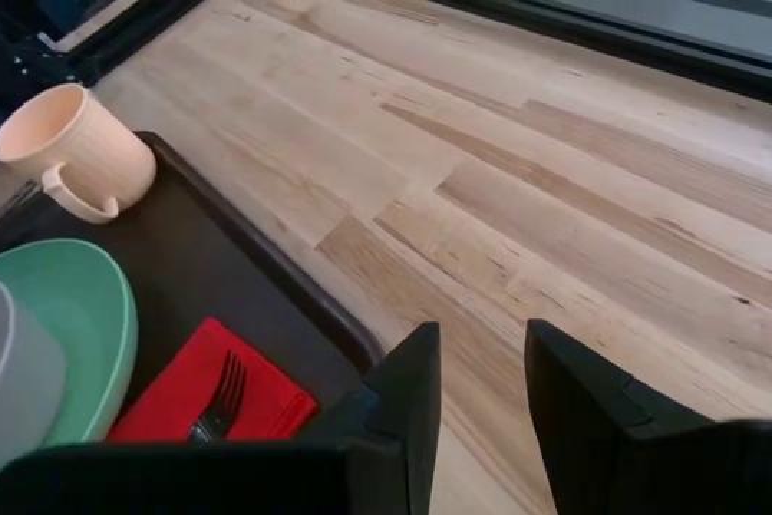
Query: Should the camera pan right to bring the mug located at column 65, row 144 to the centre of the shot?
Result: No
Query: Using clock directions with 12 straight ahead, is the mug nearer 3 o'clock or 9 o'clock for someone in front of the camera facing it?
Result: 3 o'clock
